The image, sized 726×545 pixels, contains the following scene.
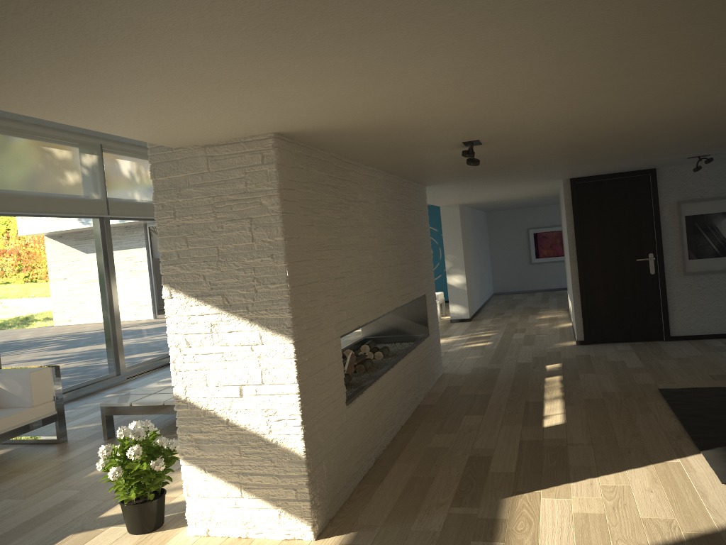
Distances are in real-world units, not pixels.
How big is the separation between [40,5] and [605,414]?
173 inches

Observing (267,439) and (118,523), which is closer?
(267,439)

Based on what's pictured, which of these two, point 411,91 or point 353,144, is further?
point 353,144

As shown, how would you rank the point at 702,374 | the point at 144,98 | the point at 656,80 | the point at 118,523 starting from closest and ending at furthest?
the point at 144,98, the point at 656,80, the point at 118,523, the point at 702,374

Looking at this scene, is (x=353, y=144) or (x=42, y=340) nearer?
(x=353, y=144)

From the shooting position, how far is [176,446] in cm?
338

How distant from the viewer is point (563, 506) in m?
3.12

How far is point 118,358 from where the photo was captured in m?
7.81

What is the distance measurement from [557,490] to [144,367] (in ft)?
21.1

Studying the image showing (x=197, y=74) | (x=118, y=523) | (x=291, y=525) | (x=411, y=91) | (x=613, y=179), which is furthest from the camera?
(x=613, y=179)

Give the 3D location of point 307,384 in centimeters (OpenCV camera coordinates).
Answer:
(-27, 59, 308)

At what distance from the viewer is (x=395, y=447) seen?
14.1 feet

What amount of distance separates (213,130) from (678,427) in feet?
11.4

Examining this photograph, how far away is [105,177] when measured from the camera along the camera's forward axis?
7.85 metres

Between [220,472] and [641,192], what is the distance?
5867 mm

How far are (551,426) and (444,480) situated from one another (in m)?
1.17

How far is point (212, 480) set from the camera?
3.15 metres

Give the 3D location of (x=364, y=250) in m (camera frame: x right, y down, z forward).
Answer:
(0.01, -0.10, 4.21)

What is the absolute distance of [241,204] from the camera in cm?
302

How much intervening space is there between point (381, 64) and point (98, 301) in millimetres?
6548

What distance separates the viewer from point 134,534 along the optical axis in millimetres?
3274

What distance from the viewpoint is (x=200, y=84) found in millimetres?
2054

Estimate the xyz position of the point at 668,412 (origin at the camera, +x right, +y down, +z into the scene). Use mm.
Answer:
(2175, 1053, 4470)
